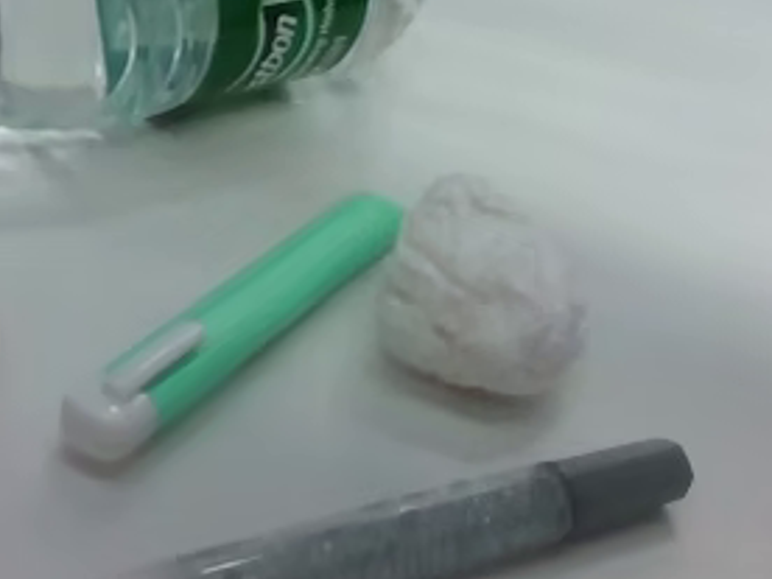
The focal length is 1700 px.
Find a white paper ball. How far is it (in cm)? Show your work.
Position in the image: (479, 314)
Opposite edges: (396, 254), (583, 329)
Span in the image = √((583 - 396)² + (329 - 254)²) = 201 px
Physical span ≈ 4.1 cm
Distance from the camera = focal length × physical span / span in the image = 1700 × 4.1 / 201 = 34.7 cm
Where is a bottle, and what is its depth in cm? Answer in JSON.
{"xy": [96, 1], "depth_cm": 38.4}
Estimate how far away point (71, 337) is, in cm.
34.8
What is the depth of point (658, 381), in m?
0.378
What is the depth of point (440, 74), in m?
0.493
